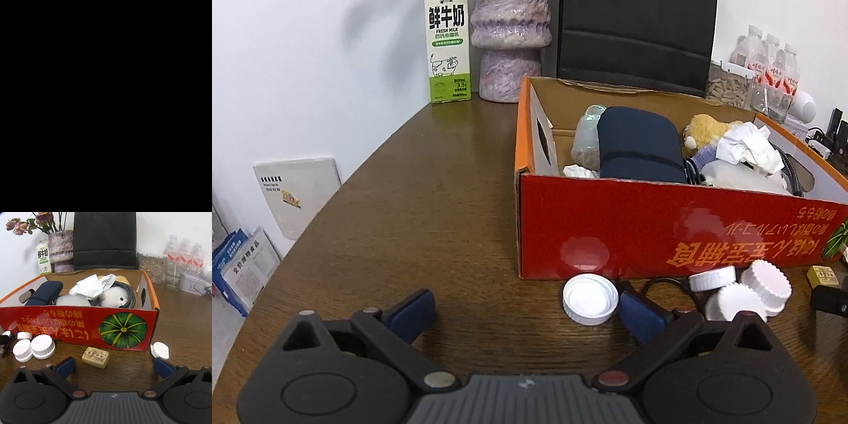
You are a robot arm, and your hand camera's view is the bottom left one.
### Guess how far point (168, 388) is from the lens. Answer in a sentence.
From the lens, point (168, 388) is about 5.4 centimeters away.

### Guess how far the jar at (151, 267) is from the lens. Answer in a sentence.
From the lens, the jar at (151, 267) is about 40.8 centimeters away.

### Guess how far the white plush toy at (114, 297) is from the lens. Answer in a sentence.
From the lens, the white plush toy at (114, 297) is about 23.2 centimeters away.

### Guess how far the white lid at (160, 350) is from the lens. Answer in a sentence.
From the lens, the white lid at (160, 350) is about 14.8 centimeters away.

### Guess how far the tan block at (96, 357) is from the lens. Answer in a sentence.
From the lens, the tan block at (96, 357) is about 14.7 centimeters away.

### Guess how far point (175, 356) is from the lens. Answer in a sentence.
From the lens, point (175, 356) is about 15.2 centimeters away.

